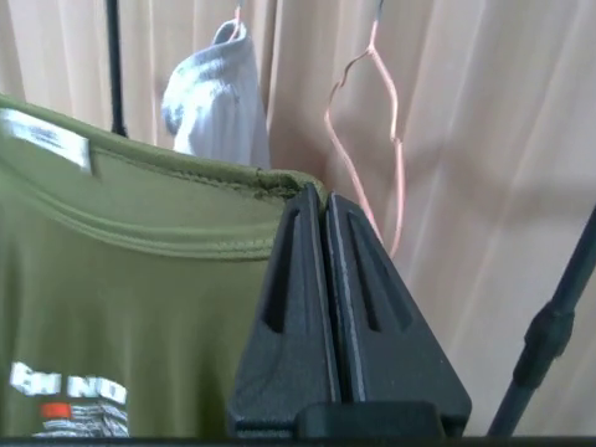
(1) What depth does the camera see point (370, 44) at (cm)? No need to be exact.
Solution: Close to 64 centimeters.
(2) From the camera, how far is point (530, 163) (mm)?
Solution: The camera is 581 millimeters from point (530, 163).
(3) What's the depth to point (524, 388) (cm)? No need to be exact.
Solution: 53 centimeters, roughly.
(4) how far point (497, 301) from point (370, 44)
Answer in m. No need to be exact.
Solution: Just about 0.47 meters.
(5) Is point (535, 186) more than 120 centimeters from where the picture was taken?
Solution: no
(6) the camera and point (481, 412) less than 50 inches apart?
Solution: yes
